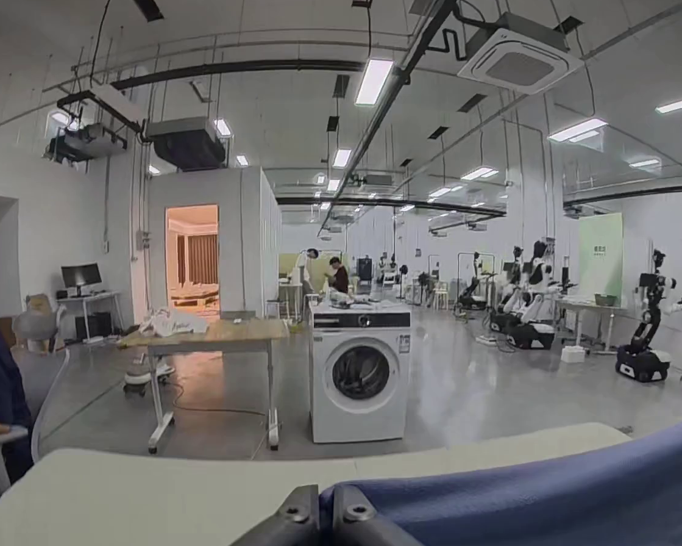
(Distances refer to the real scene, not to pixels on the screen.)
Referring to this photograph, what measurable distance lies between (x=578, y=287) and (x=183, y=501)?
626.1 centimetres

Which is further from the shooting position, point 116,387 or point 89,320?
point 89,320

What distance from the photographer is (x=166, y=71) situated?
3.751m

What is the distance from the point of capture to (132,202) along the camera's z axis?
5707 mm

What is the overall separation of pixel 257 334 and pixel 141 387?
5.428 ft

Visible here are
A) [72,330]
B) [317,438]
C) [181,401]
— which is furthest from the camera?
[72,330]

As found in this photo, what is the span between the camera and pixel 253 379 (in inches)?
127.30

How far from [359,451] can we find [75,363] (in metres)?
3.970

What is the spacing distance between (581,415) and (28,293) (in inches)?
269.25

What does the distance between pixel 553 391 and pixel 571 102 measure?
7.165 m

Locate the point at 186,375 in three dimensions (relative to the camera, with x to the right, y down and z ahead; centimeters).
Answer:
(-164.3, 104.0, 329.0)

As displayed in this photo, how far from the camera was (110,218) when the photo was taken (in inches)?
219.10

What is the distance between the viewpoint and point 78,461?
0.712m

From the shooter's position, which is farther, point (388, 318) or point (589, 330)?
point (589, 330)

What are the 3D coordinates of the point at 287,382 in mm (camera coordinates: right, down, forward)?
(-516, 1045, 3164)

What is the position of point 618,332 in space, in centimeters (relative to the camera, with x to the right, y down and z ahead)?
(422.2, 67.1, 412.1)

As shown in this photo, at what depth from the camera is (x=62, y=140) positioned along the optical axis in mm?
4371

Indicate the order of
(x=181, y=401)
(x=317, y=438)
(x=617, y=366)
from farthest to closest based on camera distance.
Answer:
(x=617, y=366)
(x=181, y=401)
(x=317, y=438)

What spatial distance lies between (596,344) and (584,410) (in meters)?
3.056

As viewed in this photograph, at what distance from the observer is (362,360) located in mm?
2109

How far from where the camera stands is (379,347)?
6.503 ft

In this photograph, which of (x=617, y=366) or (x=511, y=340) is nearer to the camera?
(x=617, y=366)

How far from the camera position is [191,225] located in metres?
6.872
